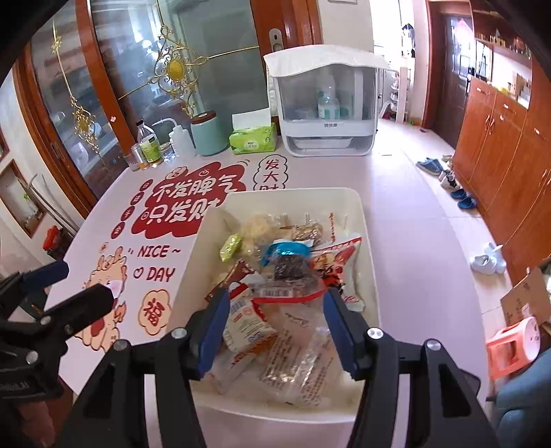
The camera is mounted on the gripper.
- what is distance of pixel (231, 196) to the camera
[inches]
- 13.8 inches, roughly.
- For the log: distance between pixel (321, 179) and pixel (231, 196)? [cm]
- It comes to 23.2 centimetres.
